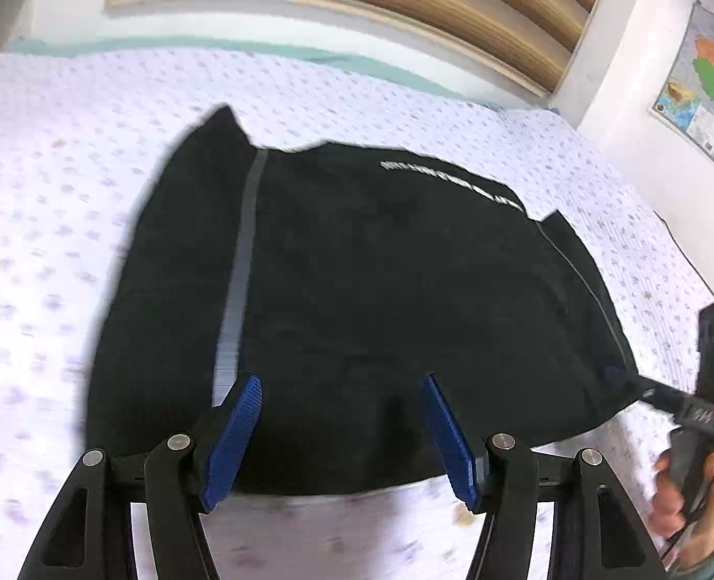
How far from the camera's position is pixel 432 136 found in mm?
630

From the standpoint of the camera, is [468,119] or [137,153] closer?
[137,153]

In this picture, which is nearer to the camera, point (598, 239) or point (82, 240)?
point (82, 240)

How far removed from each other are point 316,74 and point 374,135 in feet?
0.856

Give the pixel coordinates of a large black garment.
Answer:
[367, 293]

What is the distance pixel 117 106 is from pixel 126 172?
0.231m

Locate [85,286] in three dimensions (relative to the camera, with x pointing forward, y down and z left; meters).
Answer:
(0.197, -0.004, 0.231)

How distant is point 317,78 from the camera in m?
0.608

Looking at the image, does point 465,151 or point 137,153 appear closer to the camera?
point 137,153

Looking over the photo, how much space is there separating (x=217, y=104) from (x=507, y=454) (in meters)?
0.585

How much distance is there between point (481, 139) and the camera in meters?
0.693

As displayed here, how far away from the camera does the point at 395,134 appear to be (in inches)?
22.64

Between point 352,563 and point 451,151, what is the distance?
2.283 feet

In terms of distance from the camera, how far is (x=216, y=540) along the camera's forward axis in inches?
5.30

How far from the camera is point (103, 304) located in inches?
7.70

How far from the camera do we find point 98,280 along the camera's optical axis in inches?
8.14

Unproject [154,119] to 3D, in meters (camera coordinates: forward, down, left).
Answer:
(0.362, -0.264, 0.310)

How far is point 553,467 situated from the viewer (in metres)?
0.065
